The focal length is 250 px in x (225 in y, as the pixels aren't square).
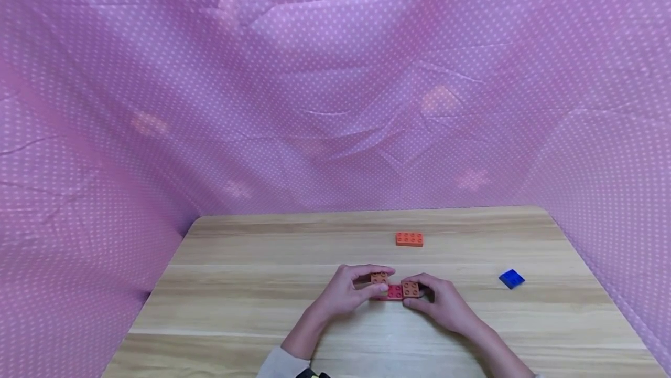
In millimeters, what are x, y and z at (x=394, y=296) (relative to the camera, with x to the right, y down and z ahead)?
(115, 250, 531)

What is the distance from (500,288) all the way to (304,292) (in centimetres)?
42.4

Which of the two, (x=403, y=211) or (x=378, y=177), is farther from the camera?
(x=403, y=211)

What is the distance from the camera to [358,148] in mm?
571

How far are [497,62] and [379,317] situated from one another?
0.567 metres

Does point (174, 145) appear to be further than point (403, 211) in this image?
No

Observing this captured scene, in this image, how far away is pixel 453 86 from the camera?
0.471m

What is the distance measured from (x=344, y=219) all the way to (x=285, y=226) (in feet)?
0.567

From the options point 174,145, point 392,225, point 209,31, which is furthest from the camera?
point 392,225

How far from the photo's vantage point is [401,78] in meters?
0.468

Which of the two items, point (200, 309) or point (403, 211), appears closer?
point (200, 309)

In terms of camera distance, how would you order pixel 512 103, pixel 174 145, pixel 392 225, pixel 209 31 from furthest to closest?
pixel 392 225 → pixel 174 145 → pixel 512 103 → pixel 209 31

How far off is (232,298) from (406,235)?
0.446 meters

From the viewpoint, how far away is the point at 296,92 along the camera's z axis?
462 mm

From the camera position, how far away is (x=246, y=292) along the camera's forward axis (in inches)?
23.33

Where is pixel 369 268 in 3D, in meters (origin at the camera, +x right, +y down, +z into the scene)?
(0.056, 0.168, 0.484)

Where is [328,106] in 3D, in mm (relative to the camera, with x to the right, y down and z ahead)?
(-22, -176, 486)

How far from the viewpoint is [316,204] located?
2.397 ft

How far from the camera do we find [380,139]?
553 mm

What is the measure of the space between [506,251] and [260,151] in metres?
0.639

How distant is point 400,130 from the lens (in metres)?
0.547

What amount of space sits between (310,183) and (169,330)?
479mm

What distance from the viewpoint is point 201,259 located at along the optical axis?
67.1 centimetres
